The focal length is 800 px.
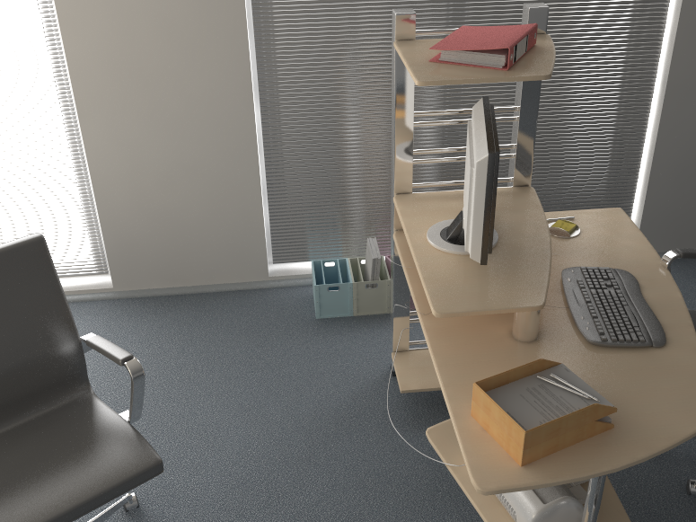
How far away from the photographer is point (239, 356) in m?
3.67

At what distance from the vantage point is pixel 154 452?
2.36 metres

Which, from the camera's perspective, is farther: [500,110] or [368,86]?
[368,86]

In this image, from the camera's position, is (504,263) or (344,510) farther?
(344,510)

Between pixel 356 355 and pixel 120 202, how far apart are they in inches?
54.0

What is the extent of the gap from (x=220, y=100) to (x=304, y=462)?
1.70 metres

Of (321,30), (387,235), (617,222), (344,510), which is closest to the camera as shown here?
(344,510)

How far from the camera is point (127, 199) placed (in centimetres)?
390

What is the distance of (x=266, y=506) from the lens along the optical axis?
113 inches

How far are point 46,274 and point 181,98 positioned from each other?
1.42 metres

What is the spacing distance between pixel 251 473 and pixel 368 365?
810 millimetres

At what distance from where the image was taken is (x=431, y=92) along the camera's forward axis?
3.85 metres

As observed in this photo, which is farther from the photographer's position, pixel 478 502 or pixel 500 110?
pixel 500 110

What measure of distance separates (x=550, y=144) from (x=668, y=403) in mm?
2095

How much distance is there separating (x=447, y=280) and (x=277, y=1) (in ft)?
5.71

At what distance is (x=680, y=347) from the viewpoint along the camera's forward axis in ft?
7.99

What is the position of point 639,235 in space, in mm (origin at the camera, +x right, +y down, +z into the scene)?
(1127, -97, 3064)

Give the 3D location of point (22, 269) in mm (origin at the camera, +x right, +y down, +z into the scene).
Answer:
(-1002, 25, 2462)

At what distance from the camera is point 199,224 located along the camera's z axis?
4.00 m

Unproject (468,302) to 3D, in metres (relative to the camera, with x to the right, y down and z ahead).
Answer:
(0.36, 0.12, 2.39)

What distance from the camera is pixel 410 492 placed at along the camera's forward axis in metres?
2.92

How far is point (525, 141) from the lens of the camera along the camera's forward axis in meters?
3.02

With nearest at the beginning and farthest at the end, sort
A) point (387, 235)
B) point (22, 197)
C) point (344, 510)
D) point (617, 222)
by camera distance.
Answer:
point (344, 510), point (617, 222), point (22, 197), point (387, 235)
